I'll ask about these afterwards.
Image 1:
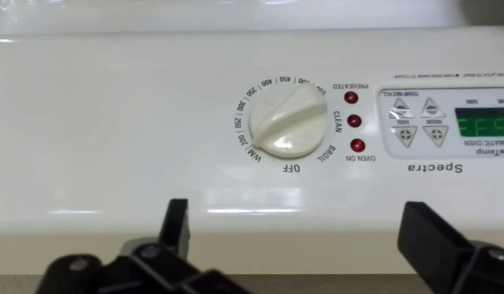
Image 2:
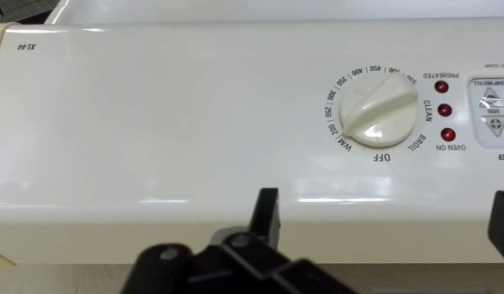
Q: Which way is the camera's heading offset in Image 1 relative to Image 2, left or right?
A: Right.
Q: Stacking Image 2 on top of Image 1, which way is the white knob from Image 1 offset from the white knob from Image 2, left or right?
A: Left.
